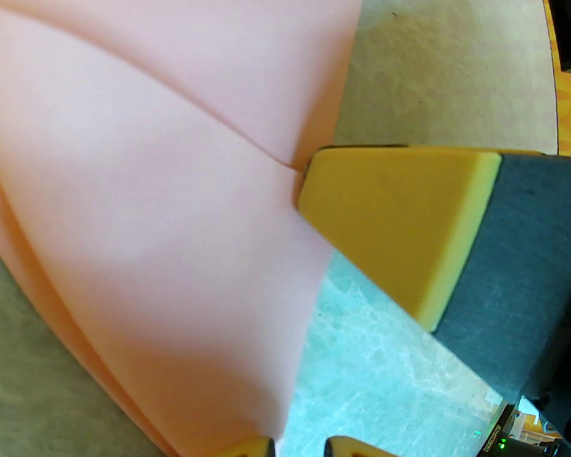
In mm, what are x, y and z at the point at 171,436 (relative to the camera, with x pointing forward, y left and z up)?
(78, 25, -44)

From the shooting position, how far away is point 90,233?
6.3 cm

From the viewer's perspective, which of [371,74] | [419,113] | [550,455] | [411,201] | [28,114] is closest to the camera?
[28,114]

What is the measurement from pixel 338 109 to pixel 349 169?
0.029 meters

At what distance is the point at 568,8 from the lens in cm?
9.1

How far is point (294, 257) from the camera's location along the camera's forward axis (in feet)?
0.323

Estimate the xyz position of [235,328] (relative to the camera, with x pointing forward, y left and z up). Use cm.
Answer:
(8.8, 1.1, -2.2)

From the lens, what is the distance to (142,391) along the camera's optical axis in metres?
0.072

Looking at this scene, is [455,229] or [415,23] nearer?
[455,229]

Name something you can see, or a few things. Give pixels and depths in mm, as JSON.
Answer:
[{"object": "paper", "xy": [141, 127], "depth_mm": 67}]

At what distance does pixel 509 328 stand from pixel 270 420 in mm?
64

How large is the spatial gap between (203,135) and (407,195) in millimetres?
40

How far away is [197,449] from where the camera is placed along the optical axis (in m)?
0.083

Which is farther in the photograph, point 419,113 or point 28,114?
point 419,113

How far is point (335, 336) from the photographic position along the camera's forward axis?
11.6cm

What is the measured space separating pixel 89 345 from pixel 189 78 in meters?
0.052

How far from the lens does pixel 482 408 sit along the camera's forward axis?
0.285 meters

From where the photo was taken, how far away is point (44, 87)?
0.053 meters
